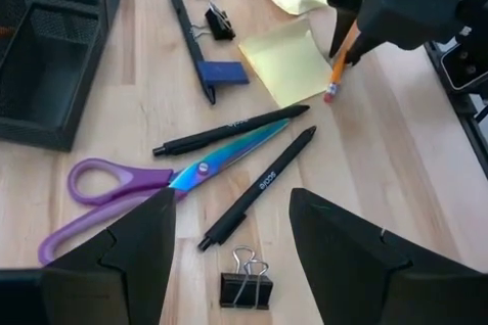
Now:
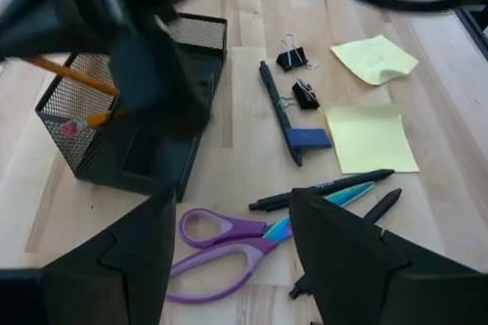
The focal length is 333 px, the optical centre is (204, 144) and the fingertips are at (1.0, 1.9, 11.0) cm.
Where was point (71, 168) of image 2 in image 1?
out of view
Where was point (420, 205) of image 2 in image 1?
[334, 144]
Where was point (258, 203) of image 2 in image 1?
[164, 148]
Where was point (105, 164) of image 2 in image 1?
out of view
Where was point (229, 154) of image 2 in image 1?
[130, 92]
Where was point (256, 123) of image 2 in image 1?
[163, 55]
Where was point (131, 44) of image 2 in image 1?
out of view
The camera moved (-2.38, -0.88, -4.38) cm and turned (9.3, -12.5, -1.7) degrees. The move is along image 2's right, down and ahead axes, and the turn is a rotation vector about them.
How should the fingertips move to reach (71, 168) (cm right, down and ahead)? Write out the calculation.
In image 1: out of view, so can't triangulate
Estimated depth ≈ 29.7 cm
Right of the camera = (x - centre x) · depth / focal length = (71 - 204) · 29.7 / 333 = -11.9 cm
Down from the camera = (y - centre y) · depth / focal length = (168 - 144) · 29.7 / 333 = 2.1 cm
From the fingertips = (right, down, depth) - fingertips = (-11.9, 2.1, 29.7) - (1.0, 1.9, 11.0) = (-12.9, 0.2, 18.7) cm
Between the fingers? no
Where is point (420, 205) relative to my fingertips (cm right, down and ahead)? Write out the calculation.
In image 1: (334, 144)
Lens distortion: small
Corrected for the turn = (334, 144) rotated by (-9.3, 12.5, 1.7) degrees = (429, 208)
Disparity in x = 429 - 420 = 9 px, too small to triangulate
Estimated depth ≈ 29.8 cm
Right of the camera ≈ 19.6 cm
Down from the camera ≈ 5.6 cm
From the fingertips = (right, down, depth) - fingertips = (19.6, 5.6, 29.8) - (1.0, 1.9, 11.0) = (18.6, 3.7, 18.8) cm
Between the fingers? no
